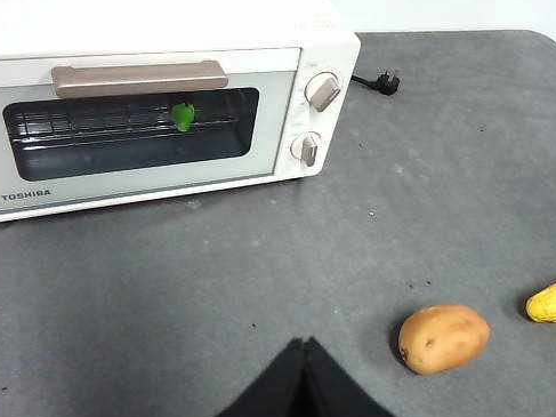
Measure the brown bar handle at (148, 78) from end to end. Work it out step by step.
Actual size: about 13.0 cm
Edges: (54, 82), (226, 75)
Apparent size = sqrt((226 - 54)^2 + (82 - 75)^2) = 172 px
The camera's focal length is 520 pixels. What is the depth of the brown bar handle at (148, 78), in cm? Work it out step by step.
Distance from the camera = focal length * actual size / apparent size = 520 * 13.0 / 172 = 39.3 cm
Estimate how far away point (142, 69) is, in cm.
41.4
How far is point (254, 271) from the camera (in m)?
0.554
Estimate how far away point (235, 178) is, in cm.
58.3
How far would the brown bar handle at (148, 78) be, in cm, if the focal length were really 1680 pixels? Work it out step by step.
Distance from the camera = focal length * actual size / apparent size = 1680 * 13.0 / 172 = 127.0 cm
